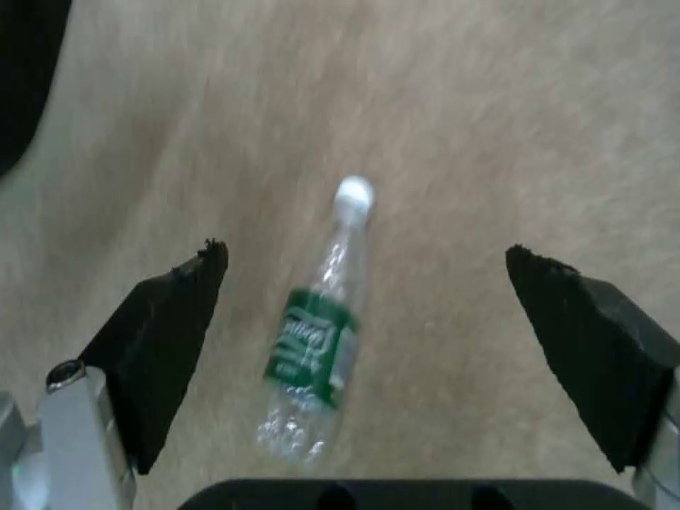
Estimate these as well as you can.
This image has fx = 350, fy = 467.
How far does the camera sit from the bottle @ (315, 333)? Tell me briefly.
Its depth is about 24 cm.

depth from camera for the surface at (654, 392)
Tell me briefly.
Somewhere near 7 cm.

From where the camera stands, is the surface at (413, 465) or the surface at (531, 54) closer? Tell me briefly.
The surface at (413, 465) is closer.

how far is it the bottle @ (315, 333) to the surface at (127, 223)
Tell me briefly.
The distance is about 22 cm.

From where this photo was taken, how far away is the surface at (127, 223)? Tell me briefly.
I'd say 33 cm.

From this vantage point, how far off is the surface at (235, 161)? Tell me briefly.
Roughly 35 cm.

